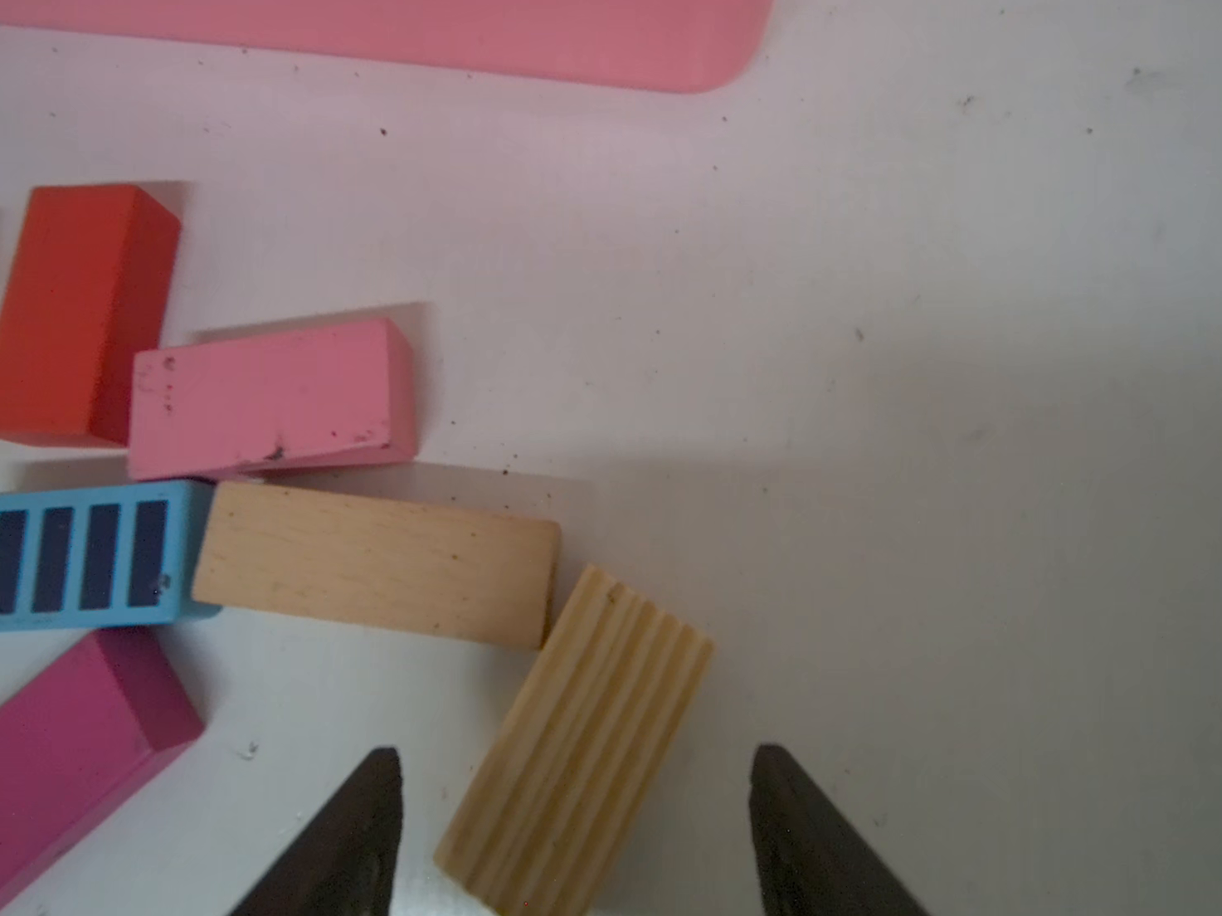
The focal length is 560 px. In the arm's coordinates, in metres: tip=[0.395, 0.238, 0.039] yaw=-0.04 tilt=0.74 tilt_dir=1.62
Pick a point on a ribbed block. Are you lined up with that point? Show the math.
Ribbed block: at (610, 667)
Where the gripper would land if lowered vertically: (574, 768)
Offset right in the picture ≈ 0.007 m
Offset up in the picture ≈ 0.017 m
Picture right, in the arm's axes = (cos(yaw), sin(yaw)) = (cos(-0.04), sin(-0.04)) = (0.999, -0.040)
Picture up, in the arm's axes = (-sin(yaw), cos(yaw)) = (0.040, 0.999)
Move = offset right * picture right + offset up * picture up = 0.007 * (0.999, -0.040) + 0.017 * (0.040, 0.999) = (0.008, 0.017) m
Target = tip + move = (0.395, 0.238) + (0.008, 0.017) = (0.403, 0.255) m
Distance to move = sqrt(0.008^2 + 0.017^2) = 0.019 m
Lined up (within 0.02 m)? 0.019 < 0.02, so yes
